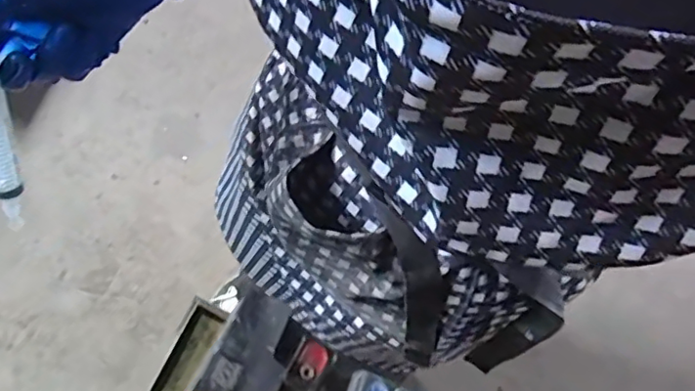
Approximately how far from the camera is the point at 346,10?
24.1 cm

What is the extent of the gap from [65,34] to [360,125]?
183 millimetres

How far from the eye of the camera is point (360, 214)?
15.56 inches

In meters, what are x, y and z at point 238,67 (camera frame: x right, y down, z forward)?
(-0.286, -0.334, 1.482)

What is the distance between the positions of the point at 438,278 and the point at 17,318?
108.8 cm

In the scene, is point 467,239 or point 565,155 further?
point 467,239

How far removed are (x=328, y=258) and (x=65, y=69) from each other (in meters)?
0.225

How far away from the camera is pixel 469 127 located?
22.0cm

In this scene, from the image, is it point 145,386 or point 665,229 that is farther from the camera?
point 145,386

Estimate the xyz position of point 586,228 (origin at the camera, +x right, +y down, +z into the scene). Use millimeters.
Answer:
(99, 13, 248)

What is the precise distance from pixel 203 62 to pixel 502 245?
1.313m

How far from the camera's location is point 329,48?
255 mm

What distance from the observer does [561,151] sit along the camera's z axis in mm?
215

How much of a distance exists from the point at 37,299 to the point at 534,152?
121.8cm

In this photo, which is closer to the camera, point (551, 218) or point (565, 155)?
point (565, 155)

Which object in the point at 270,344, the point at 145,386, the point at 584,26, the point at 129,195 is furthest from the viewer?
the point at 129,195

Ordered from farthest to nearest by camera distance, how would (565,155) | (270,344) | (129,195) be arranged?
(129,195), (270,344), (565,155)

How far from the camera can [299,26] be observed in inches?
10.18

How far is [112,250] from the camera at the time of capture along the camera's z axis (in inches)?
49.22

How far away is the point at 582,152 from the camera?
21.2cm

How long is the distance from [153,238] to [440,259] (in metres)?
1.019

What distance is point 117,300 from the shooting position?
120.6 cm

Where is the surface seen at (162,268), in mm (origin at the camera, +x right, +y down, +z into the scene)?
(-403, 158, 1250)
